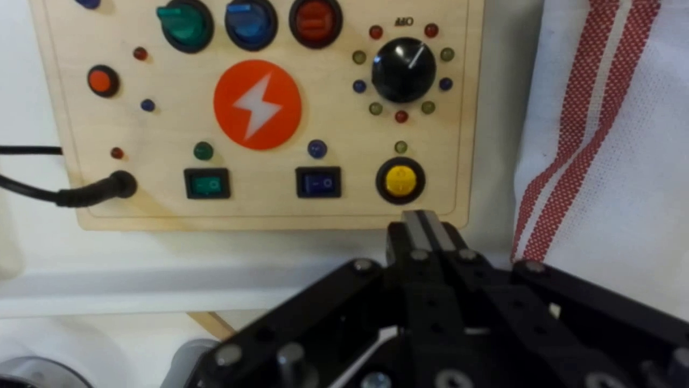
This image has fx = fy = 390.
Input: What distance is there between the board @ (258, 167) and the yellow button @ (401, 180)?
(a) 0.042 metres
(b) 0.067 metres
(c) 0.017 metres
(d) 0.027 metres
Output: b
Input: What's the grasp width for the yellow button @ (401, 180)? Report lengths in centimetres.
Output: 1.4 centimetres
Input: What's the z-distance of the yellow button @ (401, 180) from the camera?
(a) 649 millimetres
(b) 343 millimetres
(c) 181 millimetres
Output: c
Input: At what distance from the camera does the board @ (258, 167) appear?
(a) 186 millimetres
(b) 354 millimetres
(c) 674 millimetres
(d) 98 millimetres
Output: a
